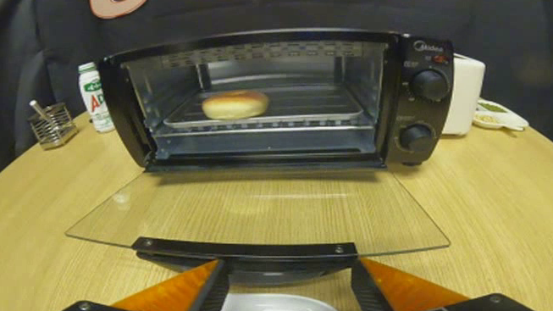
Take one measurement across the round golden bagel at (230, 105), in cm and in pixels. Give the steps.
Physical size ≈ 7.8 cm
Edge pixels: (202, 107), (268, 103)
Apparent size = sqrt((268 - 202)^2 + (107 - 103)^2) = 66 px
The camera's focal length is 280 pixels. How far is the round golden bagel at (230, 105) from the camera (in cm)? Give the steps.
Depth = focal length * physical size / apparent size = 280 * 7.8 / 66 = 33.1 cm
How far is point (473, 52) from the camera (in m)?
0.690
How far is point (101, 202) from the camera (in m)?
0.297
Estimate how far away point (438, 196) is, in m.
0.262
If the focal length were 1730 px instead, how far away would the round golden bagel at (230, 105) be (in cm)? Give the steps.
Depth = focal length * physical size / apparent size = 1730 * 7.8 / 66 = 204.5 cm
